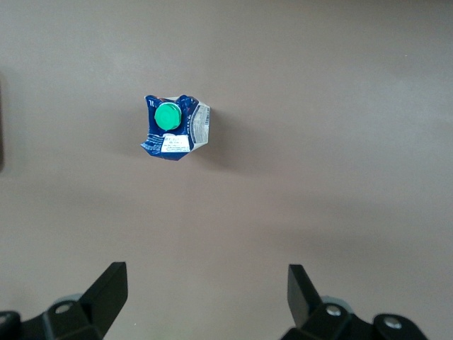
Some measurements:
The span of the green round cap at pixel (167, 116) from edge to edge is 0.033m.
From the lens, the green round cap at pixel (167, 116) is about 0.334m away.
